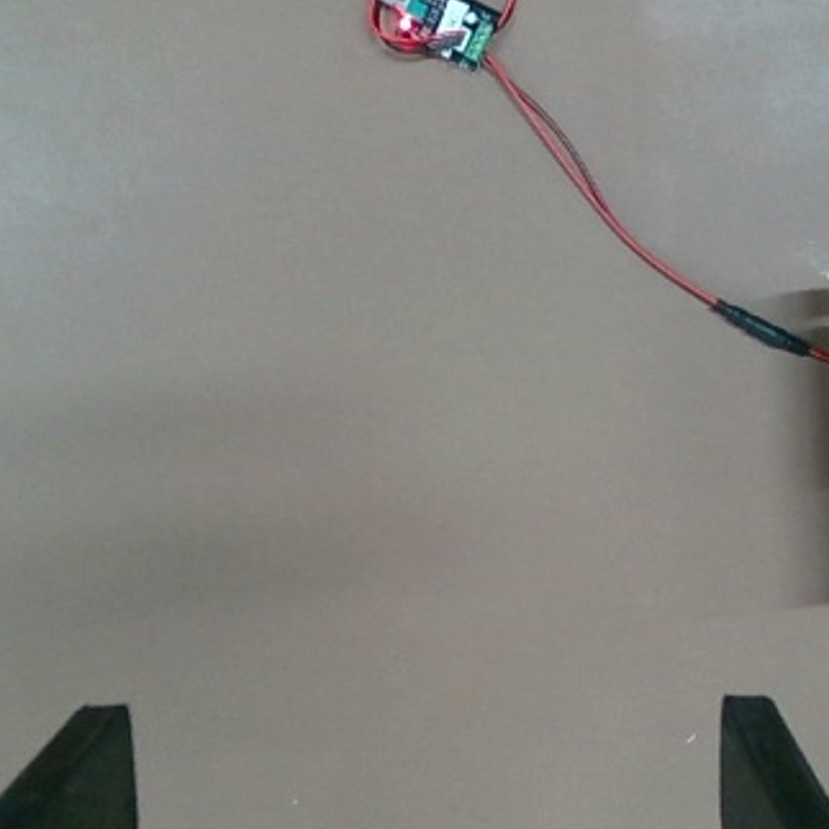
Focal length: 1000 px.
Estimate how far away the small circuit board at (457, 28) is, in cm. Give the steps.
True span ≈ 5.0 cm
Edge pixels: (406, 2), (488, 44)
Span in the image = √((488 - 406)² + (44 - 2)²) = 92 px
Depth = focal length · true span / span in the image = 1000 · 5.0 / 92 = 54.3 cm
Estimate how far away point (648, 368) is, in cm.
57.6
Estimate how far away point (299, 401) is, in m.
0.582
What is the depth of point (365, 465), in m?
0.587
